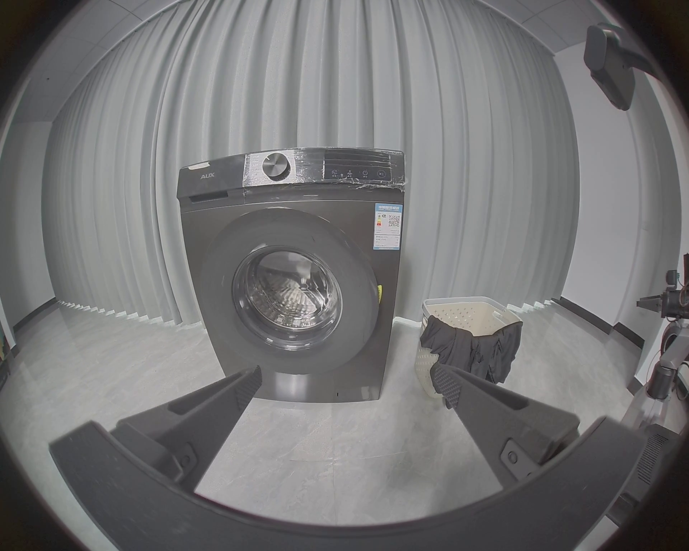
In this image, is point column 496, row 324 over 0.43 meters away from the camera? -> yes
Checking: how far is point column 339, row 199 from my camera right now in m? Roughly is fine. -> 0.40 meters
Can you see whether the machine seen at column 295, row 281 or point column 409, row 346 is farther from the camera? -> point column 409, row 346
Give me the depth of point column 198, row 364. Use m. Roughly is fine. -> 0.76 meters
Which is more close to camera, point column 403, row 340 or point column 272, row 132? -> point column 272, row 132
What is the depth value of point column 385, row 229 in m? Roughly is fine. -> 0.43 meters
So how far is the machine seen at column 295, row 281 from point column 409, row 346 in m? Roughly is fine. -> 0.78 meters
